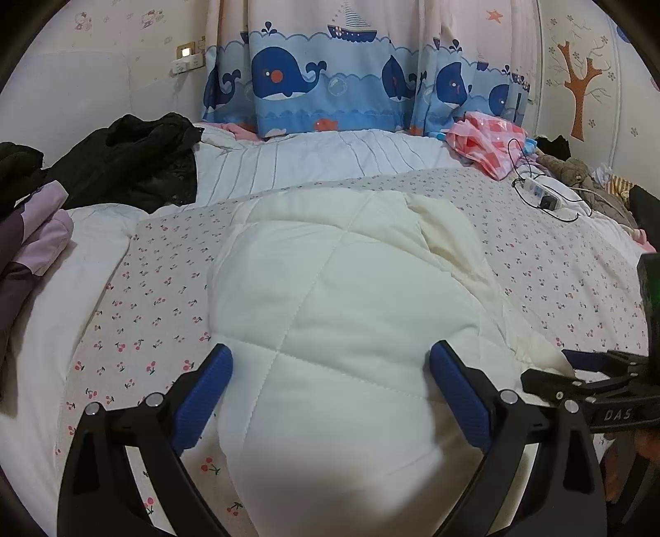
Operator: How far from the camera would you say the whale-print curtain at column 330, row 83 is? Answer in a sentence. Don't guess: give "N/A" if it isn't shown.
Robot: The distance between the lens and the whale-print curtain at column 330, row 83 is 31.2 in.
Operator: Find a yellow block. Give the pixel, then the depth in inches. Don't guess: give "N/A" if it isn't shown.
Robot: N/A
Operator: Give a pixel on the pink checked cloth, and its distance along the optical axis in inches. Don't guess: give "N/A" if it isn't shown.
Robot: column 487, row 141, 27.5 in
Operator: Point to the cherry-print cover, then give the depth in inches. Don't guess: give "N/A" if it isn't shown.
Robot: column 165, row 298, 12.0 in
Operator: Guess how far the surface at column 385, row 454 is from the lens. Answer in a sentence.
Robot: The surface at column 385, row 454 sits 3.2 in from the camera.
